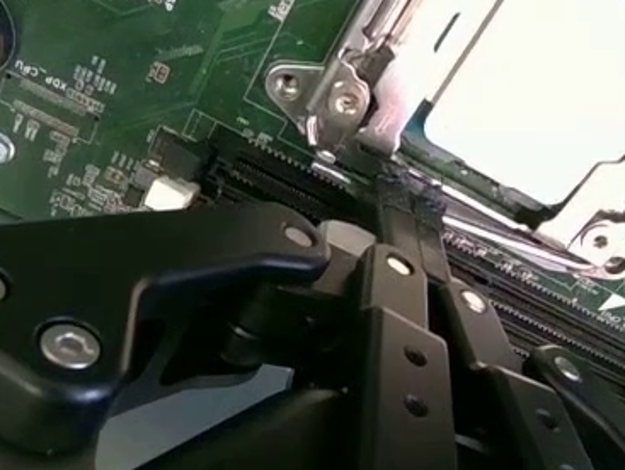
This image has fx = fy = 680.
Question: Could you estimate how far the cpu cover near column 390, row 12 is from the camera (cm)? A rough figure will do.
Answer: Estimated at 13cm.

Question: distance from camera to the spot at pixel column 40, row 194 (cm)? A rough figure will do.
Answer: About 17cm from the camera.

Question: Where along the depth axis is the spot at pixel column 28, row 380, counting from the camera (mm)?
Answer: Its depth is about 66mm.

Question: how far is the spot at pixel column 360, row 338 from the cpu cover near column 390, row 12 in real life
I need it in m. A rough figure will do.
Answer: Just about 0.07m.

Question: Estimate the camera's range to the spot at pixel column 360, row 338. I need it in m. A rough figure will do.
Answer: About 0.10m.

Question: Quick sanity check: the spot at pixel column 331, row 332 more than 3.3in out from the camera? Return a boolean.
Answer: true

